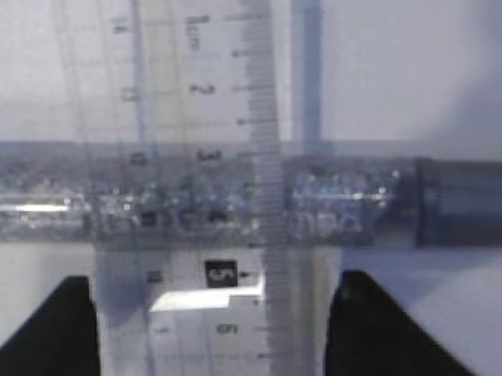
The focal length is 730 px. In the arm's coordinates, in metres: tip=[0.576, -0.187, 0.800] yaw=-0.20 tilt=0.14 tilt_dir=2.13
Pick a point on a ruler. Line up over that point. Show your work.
Ruler: at (207, 94)
Spot straight below the gripper: (210, 290)
Error right in the image ≈ -0.001 m
Error up in the image ≈ 0.032 m
Image right, in the arm's axes = (cos(yaw), sin(yaw)) = (cos(-0.20), sin(-0.20)) = (0.980, -0.199)
Image up, in the arm's axes = (-sin(yaw), cos(yaw)) = (0.199, 0.980)
Move = error right × image right + error up × image up = -0.001 × (0.980, -0.199) + 0.032 × (0.199, 0.980) = (0.005, 0.032) m
Target = tip + move = (0.576, -0.187) + (0.005, 0.032) = (0.581, -0.155) m
Length of the move = √(0.005² + 0.032²) = 0.032 m
Lined up already (within 0.02 m)? 0.032 ≥ 0.02, so no
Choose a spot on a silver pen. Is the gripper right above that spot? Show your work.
Silver pen: at (229, 199)
Spot straight below the gripper: (210, 290)
Error right in the image ≈ 0.003 m
Error up in the image ≈ 0.017 m
Image right, in the arm's axes = (cos(yaw), sin(yaw)) = (cos(-0.20), sin(-0.20)) = (0.980, -0.199)
Image up, in the arm's axes = (-sin(yaw), cos(yaw)) = (0.199, 0.980)
Move = error right × image right + error up × image up = 0.003 × (0.980, -0.199) + 0.017 × (0.199, 0.980) = (0.006, 0.016) m
Target = tip + move = (0.576, -0.187) + (0.006, 0.016) = (0.582, -0.171) m
Length of the move = √(0.006² + 0.016²) = 0.017 m
Lined up (within 0.02 m)? 0.017 < 0.02, so yes
